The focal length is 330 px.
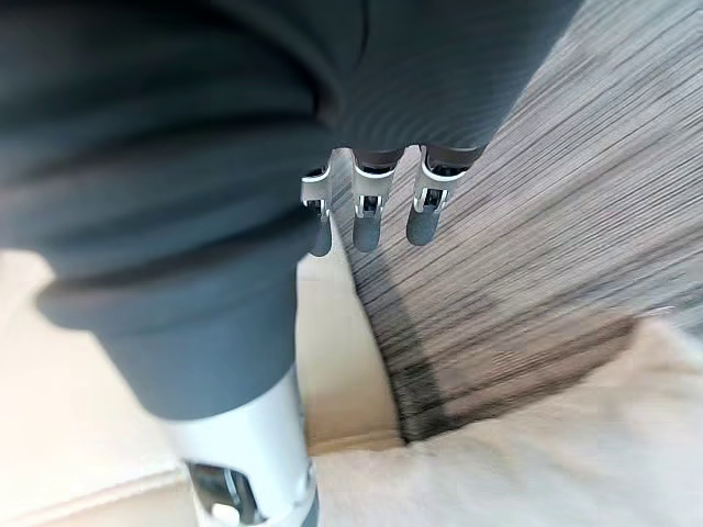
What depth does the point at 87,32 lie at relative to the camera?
36 millimetres

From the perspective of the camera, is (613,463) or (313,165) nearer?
(313,165)

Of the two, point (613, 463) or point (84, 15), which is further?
point (613, 463)

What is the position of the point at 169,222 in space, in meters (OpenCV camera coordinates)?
(-0.027, -0.009, 0.052)

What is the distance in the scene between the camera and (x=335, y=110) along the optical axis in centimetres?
6.6

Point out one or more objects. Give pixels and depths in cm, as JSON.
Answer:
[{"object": "pale cushion", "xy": [527, 461], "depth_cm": 19.9}]

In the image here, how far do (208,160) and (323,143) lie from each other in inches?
0.95

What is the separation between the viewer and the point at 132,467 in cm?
21.4

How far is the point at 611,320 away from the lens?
0.935ft

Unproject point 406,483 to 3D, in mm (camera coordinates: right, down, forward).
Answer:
(39, 127, 206)

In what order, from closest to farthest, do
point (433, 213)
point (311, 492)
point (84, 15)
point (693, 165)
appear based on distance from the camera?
point (84, 15)
point (311, 492)
point (433, 213)
point (693, 165)

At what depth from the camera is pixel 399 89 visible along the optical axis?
0.07 meters

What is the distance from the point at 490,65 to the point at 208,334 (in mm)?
78

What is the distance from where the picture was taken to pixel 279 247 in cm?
6.3

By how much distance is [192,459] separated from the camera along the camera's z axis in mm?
72

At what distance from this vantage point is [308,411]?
35.9cm

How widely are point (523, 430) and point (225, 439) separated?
21.9 centimetres
